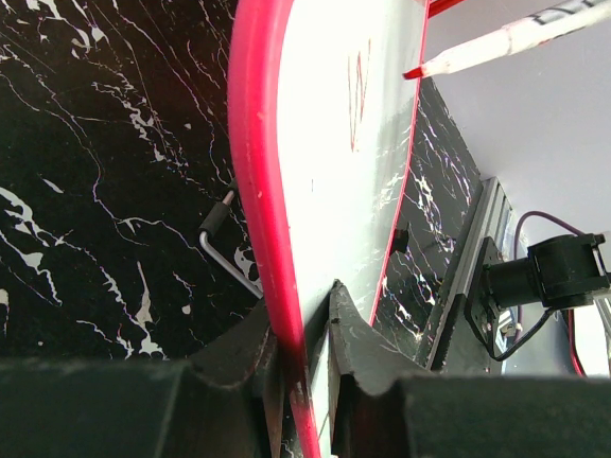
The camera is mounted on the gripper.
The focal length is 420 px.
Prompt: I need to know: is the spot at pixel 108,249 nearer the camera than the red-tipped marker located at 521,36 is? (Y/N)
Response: N

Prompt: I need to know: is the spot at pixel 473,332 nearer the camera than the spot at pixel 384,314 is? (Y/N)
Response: N

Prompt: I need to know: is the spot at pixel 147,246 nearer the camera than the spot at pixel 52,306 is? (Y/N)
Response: N

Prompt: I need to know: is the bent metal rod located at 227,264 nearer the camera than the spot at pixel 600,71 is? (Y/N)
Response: Y

